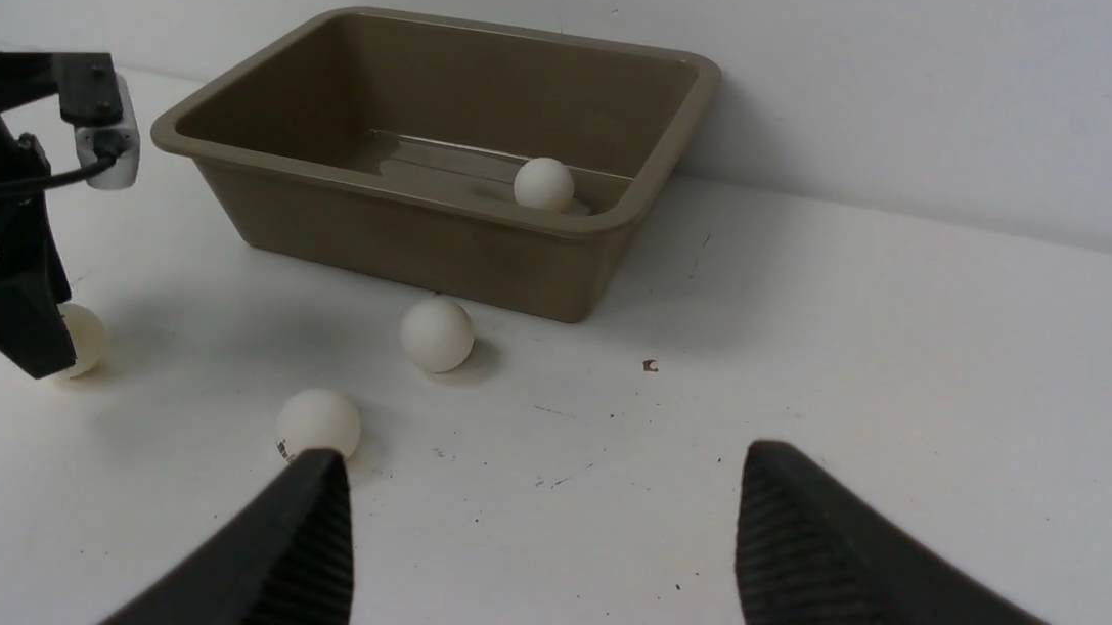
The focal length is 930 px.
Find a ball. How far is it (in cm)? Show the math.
Pixel: (438, 340)
Opposite edges: (415, 306), (459, 364)
Size in pixels = sqrt((459 - 415)^2 + (364 - 306)^2) = 73 px
Physical size ≈ 4.0 cm
Distance = focal length * physical size / size in pixels = 930 * 4.0 / 73 = 51.0 cm
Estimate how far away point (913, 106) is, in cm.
59.9
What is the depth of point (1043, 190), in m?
0.597
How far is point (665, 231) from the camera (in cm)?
62.6
